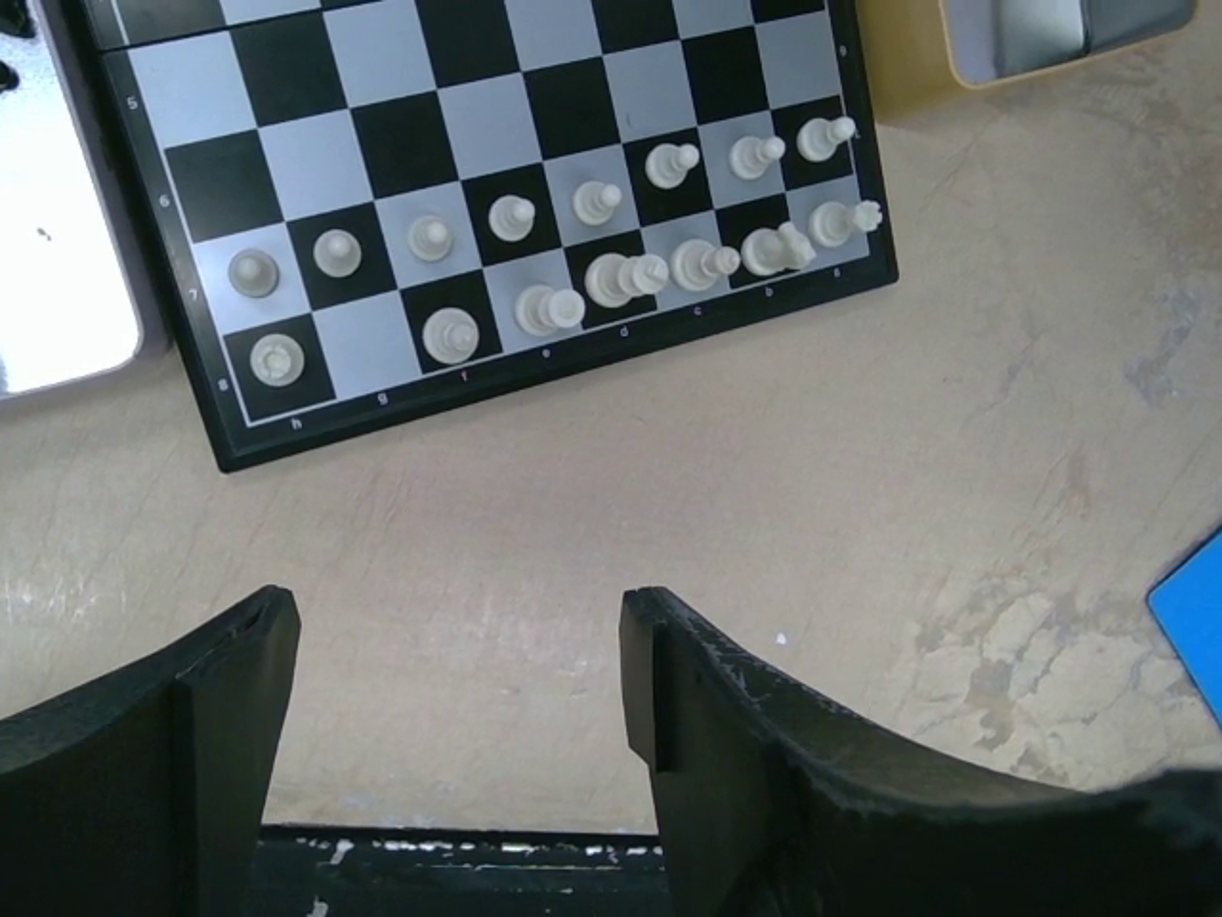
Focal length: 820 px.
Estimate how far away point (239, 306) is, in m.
0.281
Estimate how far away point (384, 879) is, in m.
0.339
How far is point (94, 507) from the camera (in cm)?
29.5
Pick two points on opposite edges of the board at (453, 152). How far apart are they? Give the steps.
Physical size ≈ 27.4 cm
Opposite edges: (158, 236), (856, 38)
Apparent size = √((856 − 158)² + (236 − 38)²) = 726 px
